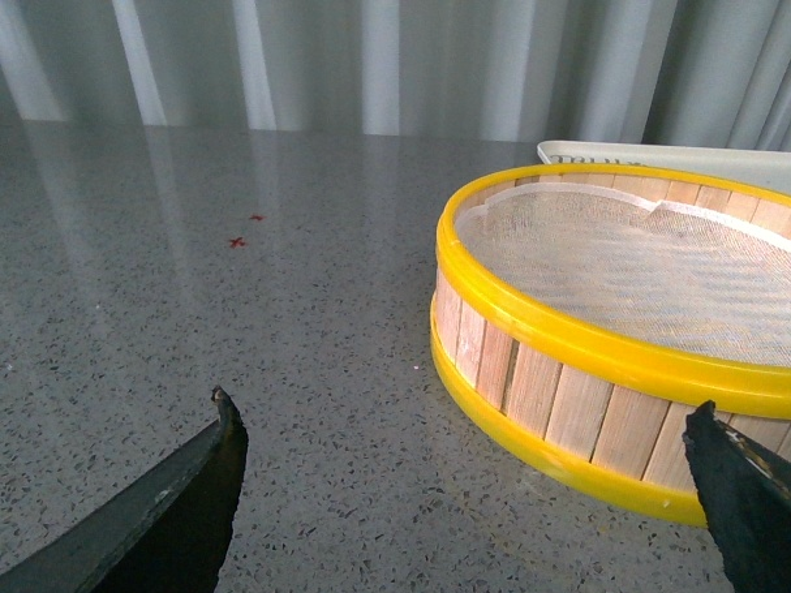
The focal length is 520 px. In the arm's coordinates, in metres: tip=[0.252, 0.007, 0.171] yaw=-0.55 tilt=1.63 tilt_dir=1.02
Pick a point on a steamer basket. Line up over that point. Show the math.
Steamer basket: pixel (587, 378)
Where the gripper would land: below the image
Gap right in the image ≈ 0.050 m
Gap up in the image ≈ 0.066 m
Image right, in the arm's axes = (cos(yaw), sin(yaw)) = (cos(-0.55), sin(-0.55)) = (0.853, -0.523)
Image up, in the arm's axes = (-sin(yaw), cos(yaw)) = (0.523, 0.853)
Move = gap right × image right + gap up × image up = 0.050 × (0.853, -0.523) + 0.066 × (0.523, 0.853) = (0.077, 0.030) m
New position = tip + move = (0.252, 0.007) + (0.077, 0.030) = (0.329, 0.037) m
Length of the move = √(0.077² + 0.030²) = 0.083 m
Lined up already (within 0.02 m)? 0.083 ≥ 0.02, so no
